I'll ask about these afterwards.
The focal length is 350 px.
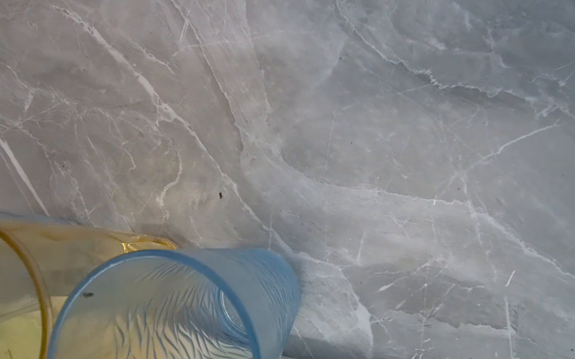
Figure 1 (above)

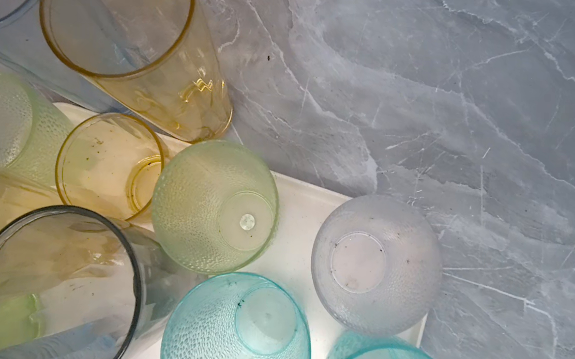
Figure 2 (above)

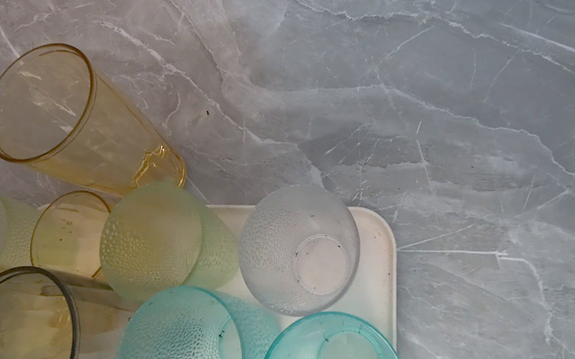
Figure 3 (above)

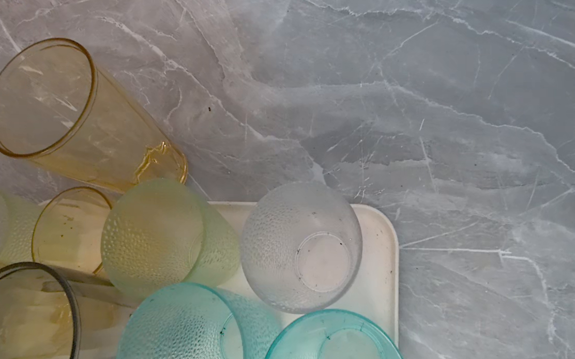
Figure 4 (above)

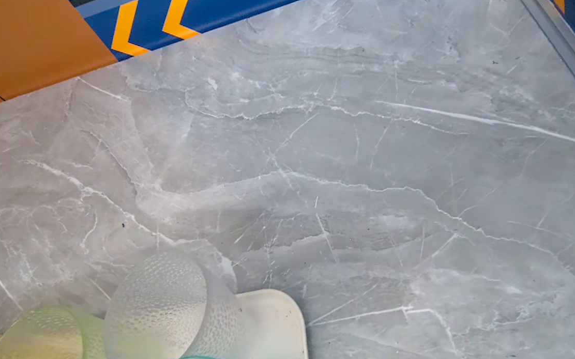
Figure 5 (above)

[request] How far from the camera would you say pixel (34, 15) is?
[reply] I'd say 508 mm.
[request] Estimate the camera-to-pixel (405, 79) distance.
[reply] 388 mm, roughly.
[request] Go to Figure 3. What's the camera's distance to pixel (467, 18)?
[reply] Close to 345 mm.
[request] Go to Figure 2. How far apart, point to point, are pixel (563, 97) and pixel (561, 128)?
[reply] That's roughly 29 mm.
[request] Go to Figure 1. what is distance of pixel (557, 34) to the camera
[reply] 239 mm, roughly.
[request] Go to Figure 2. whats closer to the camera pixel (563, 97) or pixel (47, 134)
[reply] The closer one is pixel (47, 134).
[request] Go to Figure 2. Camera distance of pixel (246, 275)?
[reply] It's roughly 188 mm from the lens.
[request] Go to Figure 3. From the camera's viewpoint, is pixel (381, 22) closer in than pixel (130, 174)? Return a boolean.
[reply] false
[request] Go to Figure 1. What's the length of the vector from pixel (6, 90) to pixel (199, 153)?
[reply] Around 183 mm, point to point.
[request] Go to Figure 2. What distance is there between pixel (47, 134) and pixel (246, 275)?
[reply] ~178 mm
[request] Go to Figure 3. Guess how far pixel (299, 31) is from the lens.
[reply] Its depth is about 391 mm.
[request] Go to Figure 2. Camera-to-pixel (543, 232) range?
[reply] 287 mm from the camera.
